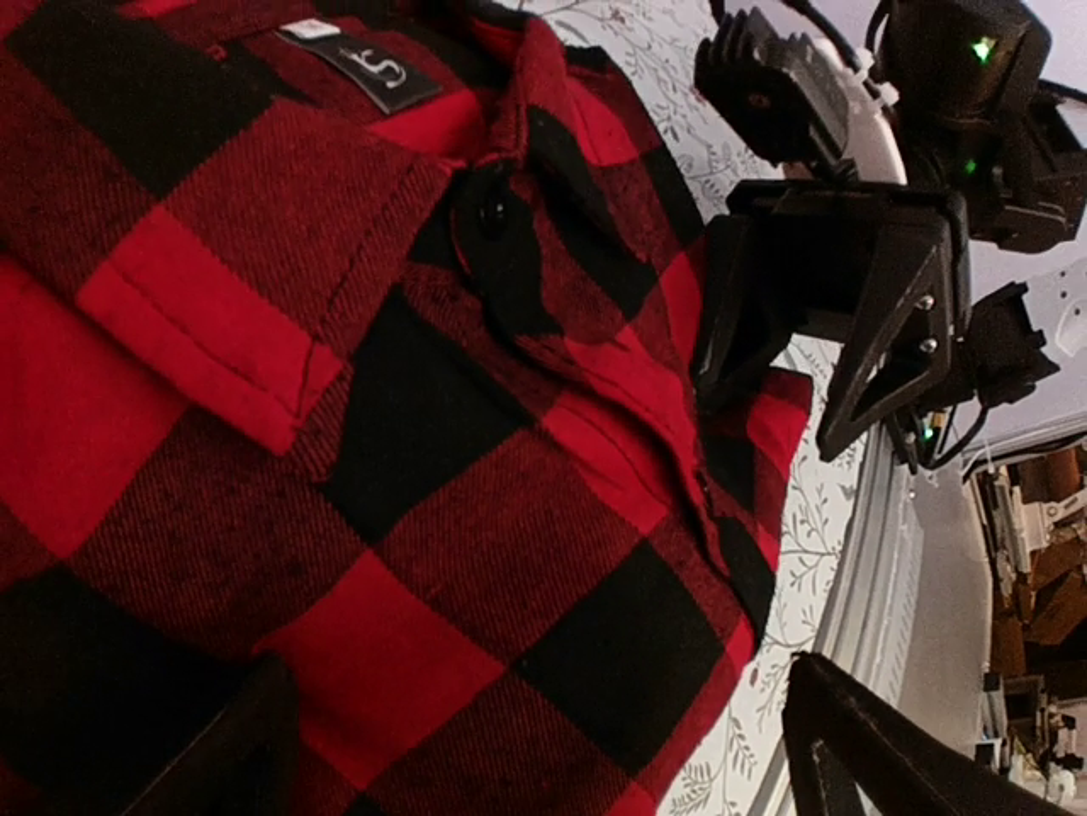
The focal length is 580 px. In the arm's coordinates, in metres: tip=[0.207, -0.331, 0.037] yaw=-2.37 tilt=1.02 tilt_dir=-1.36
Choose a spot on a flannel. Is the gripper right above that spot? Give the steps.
Flannel: pixel (349, 403)
Where the gripper would land: (540, 693)
Offset right in the image ≈ -0.039 m
Offset up in the image ≈ 0.045 m
Image right, in the arm's axes = (cos(yaw), sin(yaw)) = (cos(-2.37), sin(-2.37)) = (-0.717, -0.697)
Image up, in the arm's axes = (-sin(yaw), cos(yaw)) = (0.697, -0.717)
Move = offset right × image right + offset up × image up = -0.039 × (-0.717, -0.697) + 0.045 × (0.697, -0.717) = (0.059, -0.005) m
Goal = tip + move = (0.207, -0.331) + (0.059, -0.005) = (0.266, -0.336) m
Length of the move = √(0.059² + (-0.005)²) = 0.059 m
Lined up (within 0.02 m)? 0.059 ≥ 0.02, so no
